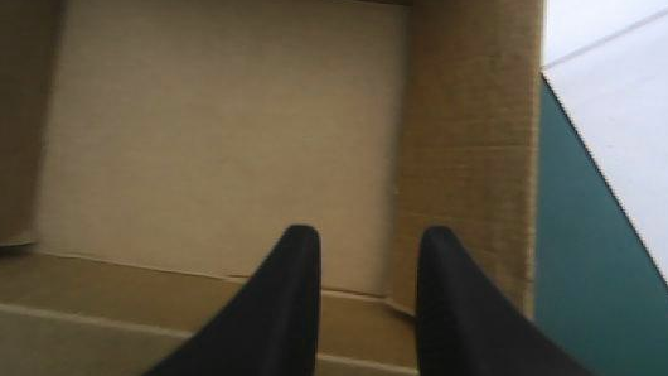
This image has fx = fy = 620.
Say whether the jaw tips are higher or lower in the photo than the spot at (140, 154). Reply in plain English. The jaw tips are lower in the photo.
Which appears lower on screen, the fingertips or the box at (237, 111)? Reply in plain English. In the frame, the fingertips appear lower than the box at (237, 111).
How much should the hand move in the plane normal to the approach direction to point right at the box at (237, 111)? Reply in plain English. Aligning the claw with the box at (237, 111) in the gripper's own frame takes 7.1 cm to the left and 5.1 cm down.
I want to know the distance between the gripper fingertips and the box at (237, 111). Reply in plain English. The distance separating the box at (237, 111) from the fingertips is 23.4 cm.
